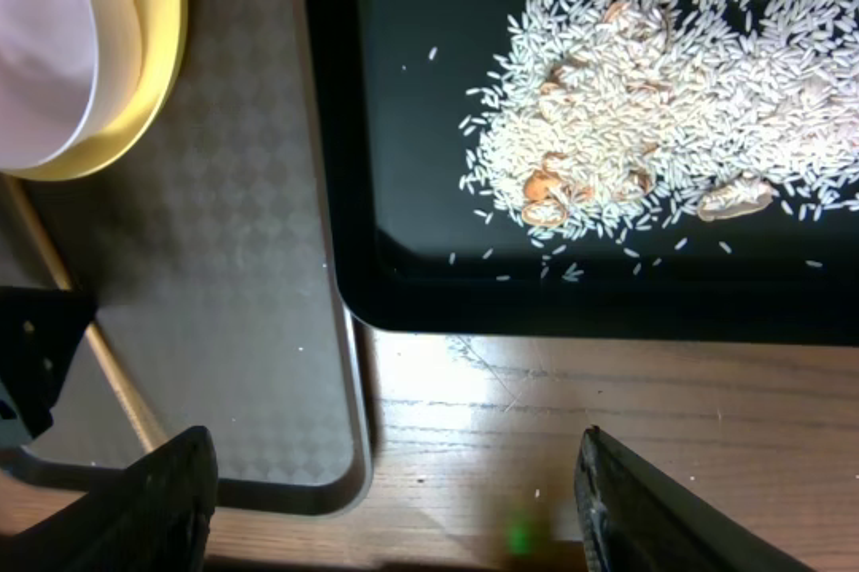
Looking at this frame, how far are the fingertips from the black tray located at column 742, row 296?
approximately 210 millimetres
In the left-right direction, how far is the white bowl located at column 15, row 70 from the fingers?
left by 195 millimetres
How far must the end effector move forward until its tips are level with the white bowl located at column 15, row 70?
approximately 212 millimetres
